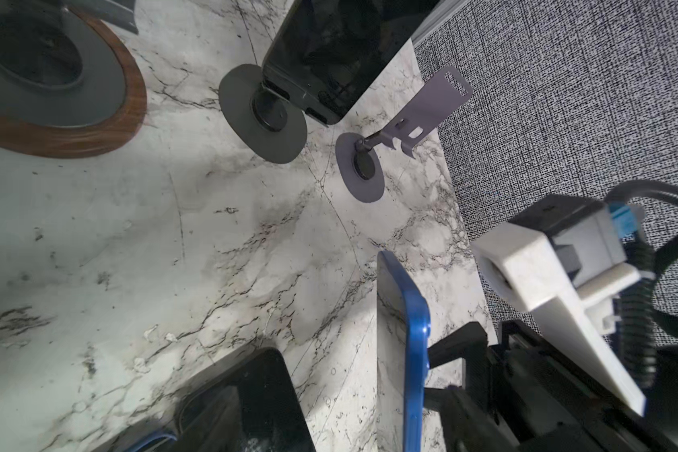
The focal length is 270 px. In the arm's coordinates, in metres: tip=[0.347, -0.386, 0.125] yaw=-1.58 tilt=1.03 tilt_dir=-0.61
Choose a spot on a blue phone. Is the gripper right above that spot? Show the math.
Blue phone: pixel (402, 306)
Where the gripper would land: (211, 376)
Gap right in the picture ~ 0.019 m
Gap up in the picture ~ 0.031 m
Picture right, in the arm's axes = (cos(yaw), sin(yaw)) = (cos(-1.58), sin(-1.58)) = (-0.009, -1.000)
Picture up, in the arm's axes = (-sin(yaw), cos(yaw)) = (1.000, -0.009)
Move = gap right * picture right + gap up * picture up = 0.019 * (-0.009, -1.000) + 0.031 * (1.000, -0.009) = (0.031, -0.019) m
Target = tip + move = (0.347, -0.386) + (0.031, -0.019) = (0.378, -0.405) m
Distance to move = sqrt(0.031**2 + (-0.019)**2) = 0.036 m
Lined up (within 0.02 m)? 0.036 >= 0.02, so no
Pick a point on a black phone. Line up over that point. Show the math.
Black phone: pixel (337, 41)
Where the gripper would land: (211, 376)
Gap right in the picture ~ 0.014 m
Gap up in the picture ~ 0.193 m
Picture right, in the arm's axes = (cos(yaw), sin(yaw)) = (cos(-1.58), sin(-1.58)) = (-0.009, -1.000)
Picture up, in the arm's axes = (-sin(yaw), cos(yaw)) = (1.000, -0.009)
Move = gap right * picture right + gap up * picture up = 0.014 * (-0.009, -1.000) + 0.193 * (1.000, -0.009) = (0.193, -0.016) m
Target = tip + move = (0.347, -0.386) + (0.193, -0.016) = (0.540, -0.402) m
Distance to move = sqrt(0.193**2 + (-0.016)**2) = 0.194 m
Already lined up (within 0.02 m)? 0.194 >= 0.02, so no
